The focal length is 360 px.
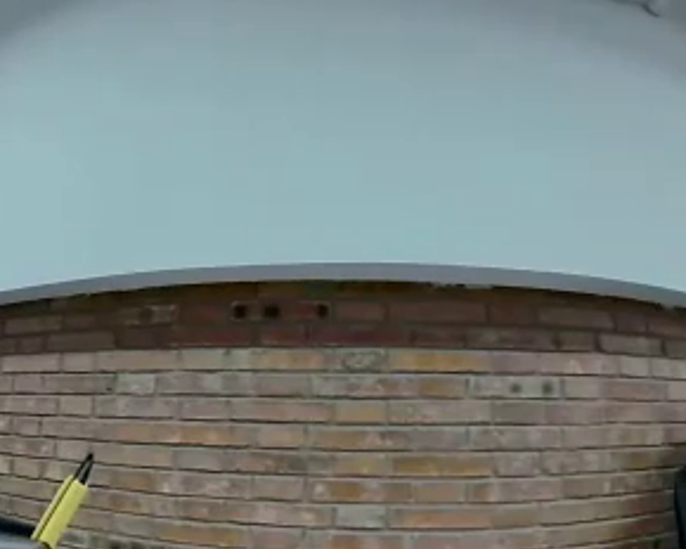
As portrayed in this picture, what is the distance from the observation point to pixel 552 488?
0.67 metres

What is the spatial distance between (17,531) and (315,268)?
63.0 cm

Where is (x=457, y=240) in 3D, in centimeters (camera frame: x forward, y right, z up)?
(72.6, 22.6, 7.2)

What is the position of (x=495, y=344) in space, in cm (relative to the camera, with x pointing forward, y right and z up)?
(79.0, 35.0, -14.5)

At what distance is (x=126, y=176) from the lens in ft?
2.51

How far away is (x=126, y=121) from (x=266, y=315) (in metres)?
0.62

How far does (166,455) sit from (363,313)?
1.820ft

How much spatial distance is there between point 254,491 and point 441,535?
1.386ft

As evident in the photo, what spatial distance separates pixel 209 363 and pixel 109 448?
0.33 meters

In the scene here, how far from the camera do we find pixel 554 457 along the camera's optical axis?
694 mm

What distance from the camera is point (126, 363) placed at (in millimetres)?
743

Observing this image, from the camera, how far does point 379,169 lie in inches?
30.61

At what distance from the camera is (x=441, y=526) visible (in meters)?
0.63

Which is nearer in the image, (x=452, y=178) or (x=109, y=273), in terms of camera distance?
(x=109, y=273)

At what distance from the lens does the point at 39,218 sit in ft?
2.39

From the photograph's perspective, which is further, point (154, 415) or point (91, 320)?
point (91, 320)

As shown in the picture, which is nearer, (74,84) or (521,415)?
(521,415)

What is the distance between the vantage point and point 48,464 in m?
0.63

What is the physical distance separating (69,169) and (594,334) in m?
1.36

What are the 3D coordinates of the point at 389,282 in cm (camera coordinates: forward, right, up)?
(83.7, 10.6, -1.7)

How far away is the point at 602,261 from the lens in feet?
2.41
